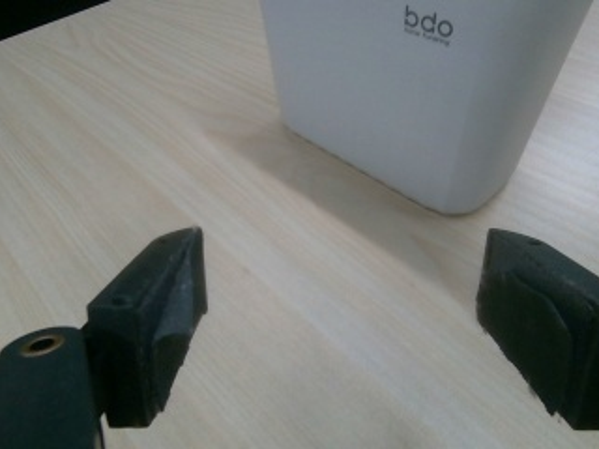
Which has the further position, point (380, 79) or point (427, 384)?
point (380, 79)

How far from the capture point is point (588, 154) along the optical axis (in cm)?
23.5

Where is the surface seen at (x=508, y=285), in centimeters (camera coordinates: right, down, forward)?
(4.4, 1.3, 8.5)

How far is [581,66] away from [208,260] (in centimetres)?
30.0

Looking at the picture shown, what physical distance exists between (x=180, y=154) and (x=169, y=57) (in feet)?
0.445

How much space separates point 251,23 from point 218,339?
0.314 m

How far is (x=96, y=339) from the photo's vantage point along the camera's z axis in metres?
0.066

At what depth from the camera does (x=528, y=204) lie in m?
0.213

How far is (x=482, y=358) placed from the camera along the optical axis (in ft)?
0.535

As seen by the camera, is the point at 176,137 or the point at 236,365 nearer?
the point at 236,365

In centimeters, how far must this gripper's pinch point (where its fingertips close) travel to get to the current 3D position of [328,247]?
9.3

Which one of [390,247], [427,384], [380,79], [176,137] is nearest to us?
[427,384]

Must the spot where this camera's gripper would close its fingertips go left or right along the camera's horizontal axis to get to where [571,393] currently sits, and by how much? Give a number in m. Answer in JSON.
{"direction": "right", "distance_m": 0.037}

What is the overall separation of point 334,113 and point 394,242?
0.249 ft

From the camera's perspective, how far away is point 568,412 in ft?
0.230

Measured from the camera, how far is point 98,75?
337mm

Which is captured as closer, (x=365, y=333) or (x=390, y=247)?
(x=365, y=333)

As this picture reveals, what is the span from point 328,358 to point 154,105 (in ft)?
0.752

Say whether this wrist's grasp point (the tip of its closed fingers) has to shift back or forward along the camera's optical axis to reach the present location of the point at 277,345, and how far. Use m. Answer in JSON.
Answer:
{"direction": "forward", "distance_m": 0.061}

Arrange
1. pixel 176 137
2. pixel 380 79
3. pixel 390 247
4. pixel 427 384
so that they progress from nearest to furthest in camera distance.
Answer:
pixel 427 384 < pixel 380 79 < pixel 390 247 < pixel 176 137

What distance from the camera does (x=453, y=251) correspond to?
7.77 inches

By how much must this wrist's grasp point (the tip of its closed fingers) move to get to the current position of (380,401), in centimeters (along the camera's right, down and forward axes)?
(2.1, 6.2, 4.3)

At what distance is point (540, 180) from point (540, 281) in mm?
175

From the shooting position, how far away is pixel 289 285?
193 mm

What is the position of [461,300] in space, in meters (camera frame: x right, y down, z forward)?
(0.072, 0.034, 0.180)

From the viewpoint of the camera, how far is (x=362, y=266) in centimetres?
19.6

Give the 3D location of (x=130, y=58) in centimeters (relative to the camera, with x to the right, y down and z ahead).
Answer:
(-14.7, -14.4, 35.2)
